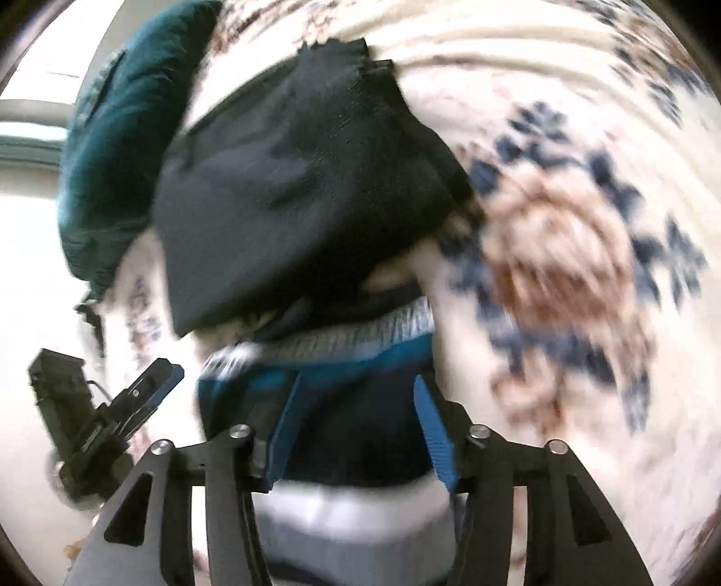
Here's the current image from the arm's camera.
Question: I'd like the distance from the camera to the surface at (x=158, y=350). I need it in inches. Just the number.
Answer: 15.7

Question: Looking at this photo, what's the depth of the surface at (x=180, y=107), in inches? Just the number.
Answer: 14.6

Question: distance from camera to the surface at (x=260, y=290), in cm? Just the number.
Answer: 22.8

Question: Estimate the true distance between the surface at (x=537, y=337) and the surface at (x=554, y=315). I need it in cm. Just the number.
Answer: 1.9

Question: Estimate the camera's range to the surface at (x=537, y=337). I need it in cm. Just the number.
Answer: 15.9

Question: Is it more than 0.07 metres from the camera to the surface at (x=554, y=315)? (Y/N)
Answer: Y.

